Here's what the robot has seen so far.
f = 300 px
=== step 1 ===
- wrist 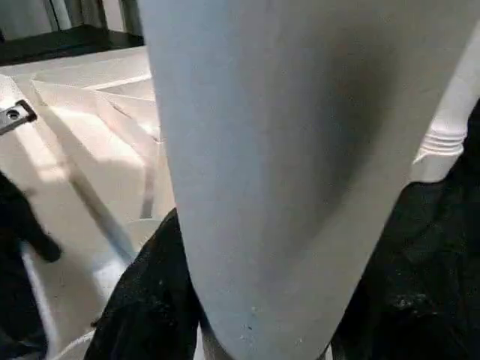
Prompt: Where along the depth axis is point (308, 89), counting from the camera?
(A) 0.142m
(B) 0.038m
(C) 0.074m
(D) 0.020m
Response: B

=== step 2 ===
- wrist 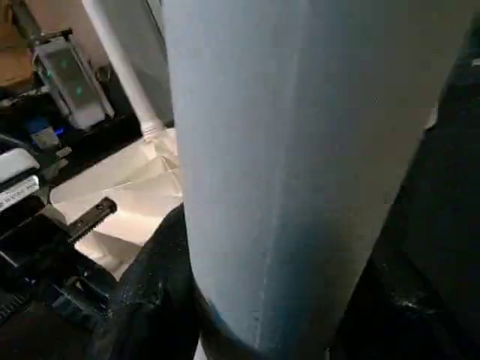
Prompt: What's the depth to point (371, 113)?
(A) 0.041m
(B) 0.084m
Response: A

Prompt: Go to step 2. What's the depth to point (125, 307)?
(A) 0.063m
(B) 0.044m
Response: A

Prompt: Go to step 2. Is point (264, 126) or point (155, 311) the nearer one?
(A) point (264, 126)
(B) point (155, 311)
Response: A

